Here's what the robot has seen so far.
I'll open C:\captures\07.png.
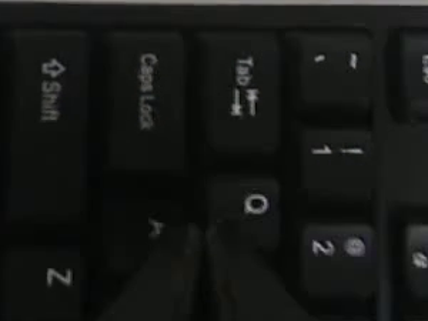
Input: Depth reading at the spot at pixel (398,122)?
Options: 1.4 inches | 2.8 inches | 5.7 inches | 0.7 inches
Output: 5.7 inches
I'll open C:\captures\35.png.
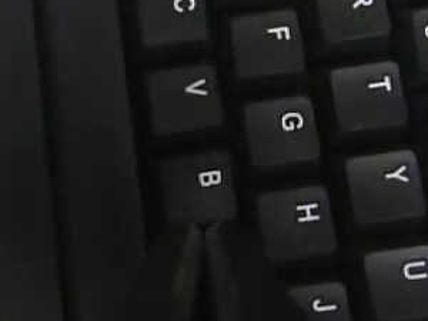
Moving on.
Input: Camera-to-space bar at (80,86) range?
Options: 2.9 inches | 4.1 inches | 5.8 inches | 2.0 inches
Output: 5.8 inches
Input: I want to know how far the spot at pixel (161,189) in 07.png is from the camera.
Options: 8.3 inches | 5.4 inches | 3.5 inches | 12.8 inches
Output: 5.4 inches
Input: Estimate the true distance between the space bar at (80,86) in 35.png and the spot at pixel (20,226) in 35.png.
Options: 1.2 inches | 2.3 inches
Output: 1.2 inches
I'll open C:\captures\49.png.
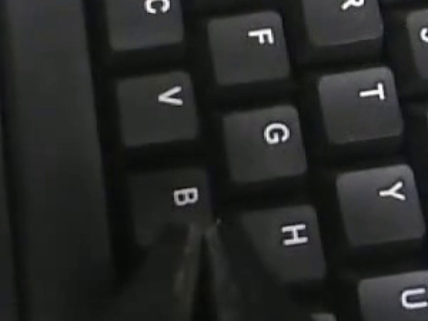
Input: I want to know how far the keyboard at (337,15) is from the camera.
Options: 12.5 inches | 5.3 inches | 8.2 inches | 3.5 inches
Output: 5.3 inches
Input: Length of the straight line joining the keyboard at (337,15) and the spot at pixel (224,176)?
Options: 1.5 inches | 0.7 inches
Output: 1.5 inches
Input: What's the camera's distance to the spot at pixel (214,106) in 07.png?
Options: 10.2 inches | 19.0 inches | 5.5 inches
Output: 5.5 inches
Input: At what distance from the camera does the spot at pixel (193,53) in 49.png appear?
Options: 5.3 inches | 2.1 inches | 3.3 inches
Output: 5.3 inches
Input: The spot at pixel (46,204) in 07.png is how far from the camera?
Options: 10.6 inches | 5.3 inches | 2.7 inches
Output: 5.3 inches
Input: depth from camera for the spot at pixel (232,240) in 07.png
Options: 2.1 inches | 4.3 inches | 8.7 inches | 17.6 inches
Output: 4.3 inches
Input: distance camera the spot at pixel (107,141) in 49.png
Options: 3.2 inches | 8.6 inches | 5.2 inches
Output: 5.2 inches
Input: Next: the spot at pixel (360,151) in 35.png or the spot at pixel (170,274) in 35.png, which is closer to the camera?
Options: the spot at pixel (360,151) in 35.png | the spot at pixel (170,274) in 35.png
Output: the spot at pixel (170,274) in 35.png
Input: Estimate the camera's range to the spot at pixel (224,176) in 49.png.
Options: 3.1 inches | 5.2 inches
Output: 5.2 inches
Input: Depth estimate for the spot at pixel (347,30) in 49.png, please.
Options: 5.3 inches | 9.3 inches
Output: 5.3 inches
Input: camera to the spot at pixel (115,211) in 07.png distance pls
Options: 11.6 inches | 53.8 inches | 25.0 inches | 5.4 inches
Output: 5.4 inches
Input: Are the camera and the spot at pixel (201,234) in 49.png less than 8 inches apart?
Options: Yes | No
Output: Yes
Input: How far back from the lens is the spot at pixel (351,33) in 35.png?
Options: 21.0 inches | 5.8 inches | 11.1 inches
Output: 5.8 inches
